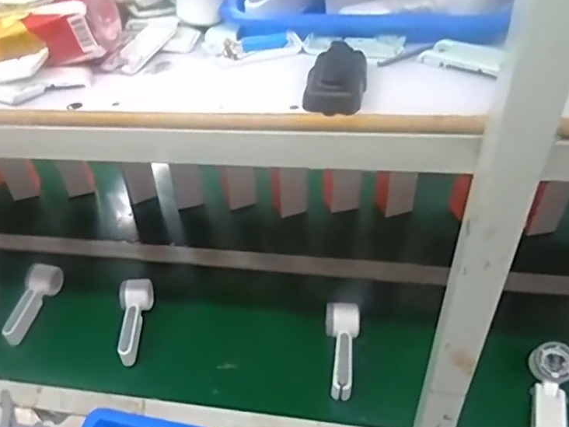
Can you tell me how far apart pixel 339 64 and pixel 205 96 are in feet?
0.42

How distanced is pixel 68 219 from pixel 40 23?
809mm

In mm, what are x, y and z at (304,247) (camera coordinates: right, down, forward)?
(41, 75, 1190)

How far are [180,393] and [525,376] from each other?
1.764 ft

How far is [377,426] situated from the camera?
861mm

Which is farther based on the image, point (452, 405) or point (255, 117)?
point (452, 405)

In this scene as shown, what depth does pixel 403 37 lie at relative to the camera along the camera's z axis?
584 mm

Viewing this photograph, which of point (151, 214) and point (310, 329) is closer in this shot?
point (310, 329)

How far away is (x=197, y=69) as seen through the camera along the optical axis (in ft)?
1.81

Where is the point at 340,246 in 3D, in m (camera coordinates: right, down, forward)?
(0.120, 0.071, 1.188)

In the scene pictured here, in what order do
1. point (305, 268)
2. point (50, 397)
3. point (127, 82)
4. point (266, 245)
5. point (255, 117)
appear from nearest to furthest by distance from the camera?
point (255, 117) → point (127, 82) → point (50, 397) → point (305, 268) → point (266, 245)

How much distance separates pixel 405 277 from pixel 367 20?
0.61 metres

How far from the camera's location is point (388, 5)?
581 mm

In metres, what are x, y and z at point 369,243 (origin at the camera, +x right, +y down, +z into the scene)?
(0.179, 0.063, 1.180)

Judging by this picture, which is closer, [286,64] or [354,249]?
[286,64]

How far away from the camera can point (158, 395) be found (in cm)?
86.2

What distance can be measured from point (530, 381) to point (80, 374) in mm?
724

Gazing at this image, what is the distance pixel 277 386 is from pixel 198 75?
54.8 centimetres

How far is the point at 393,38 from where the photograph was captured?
591 mm

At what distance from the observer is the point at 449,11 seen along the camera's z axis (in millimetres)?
569

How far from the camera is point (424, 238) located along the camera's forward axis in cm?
115.8

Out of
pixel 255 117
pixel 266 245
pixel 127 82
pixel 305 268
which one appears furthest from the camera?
pixel 266 245

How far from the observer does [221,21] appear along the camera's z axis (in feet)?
2.05
